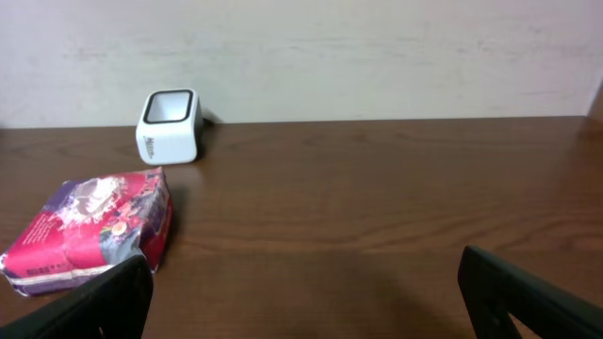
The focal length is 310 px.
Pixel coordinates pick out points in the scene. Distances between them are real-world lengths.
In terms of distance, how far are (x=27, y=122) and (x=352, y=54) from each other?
670 mm

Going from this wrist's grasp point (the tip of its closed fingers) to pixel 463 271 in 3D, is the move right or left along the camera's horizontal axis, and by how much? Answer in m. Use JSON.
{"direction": "right", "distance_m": 0.051}

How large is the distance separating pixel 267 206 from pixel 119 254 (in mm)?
169

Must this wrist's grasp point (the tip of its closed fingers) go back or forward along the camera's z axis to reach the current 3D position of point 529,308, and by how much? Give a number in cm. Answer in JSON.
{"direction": "back", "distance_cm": 2.8}

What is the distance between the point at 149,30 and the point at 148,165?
0.241m

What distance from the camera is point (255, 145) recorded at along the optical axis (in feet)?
1.727

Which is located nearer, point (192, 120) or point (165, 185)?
point (165, 185)

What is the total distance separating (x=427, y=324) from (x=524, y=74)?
0.525 meters

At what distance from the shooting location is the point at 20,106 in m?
0.607

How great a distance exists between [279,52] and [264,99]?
0.092 metres

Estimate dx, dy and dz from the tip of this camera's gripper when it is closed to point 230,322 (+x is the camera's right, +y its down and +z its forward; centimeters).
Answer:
(-5.7, 9.5, 16.0)

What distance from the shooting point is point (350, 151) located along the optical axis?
1.632ft

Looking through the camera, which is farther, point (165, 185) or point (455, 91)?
point (455, 91)

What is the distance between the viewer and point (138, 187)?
31.8 centimetres

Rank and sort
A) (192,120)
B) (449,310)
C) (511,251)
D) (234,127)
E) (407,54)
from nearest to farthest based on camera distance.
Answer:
(449,310) → (511,251) → (192,120) → (407,54) → (234,127)

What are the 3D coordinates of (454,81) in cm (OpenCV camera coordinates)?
(28.8, -16.0, 56.2)

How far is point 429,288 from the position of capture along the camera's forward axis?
274 millimetres

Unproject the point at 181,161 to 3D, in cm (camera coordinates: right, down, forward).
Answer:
(-18.4, -1.1, 47.9)

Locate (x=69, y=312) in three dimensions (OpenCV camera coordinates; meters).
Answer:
(-0.049, 0.031, 0.064)

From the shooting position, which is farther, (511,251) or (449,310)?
(511,251)

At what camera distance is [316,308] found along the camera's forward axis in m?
0.263

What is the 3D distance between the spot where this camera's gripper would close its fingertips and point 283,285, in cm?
20.4

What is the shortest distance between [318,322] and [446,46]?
0.501m

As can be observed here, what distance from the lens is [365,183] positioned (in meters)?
0.419

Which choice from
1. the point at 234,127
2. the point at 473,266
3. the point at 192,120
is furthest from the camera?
the point at 234,127

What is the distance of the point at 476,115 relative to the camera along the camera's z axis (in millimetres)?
594

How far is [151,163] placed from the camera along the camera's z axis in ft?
1.567
